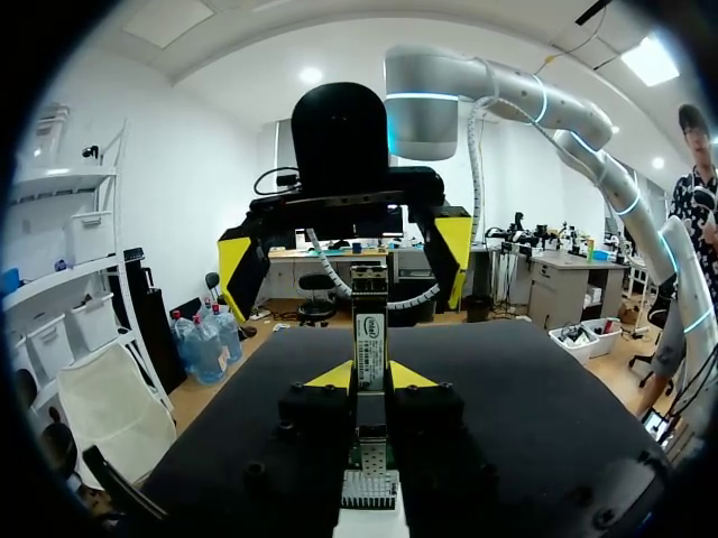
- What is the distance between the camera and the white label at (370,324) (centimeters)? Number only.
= 11.7
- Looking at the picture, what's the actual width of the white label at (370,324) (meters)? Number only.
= 0.015
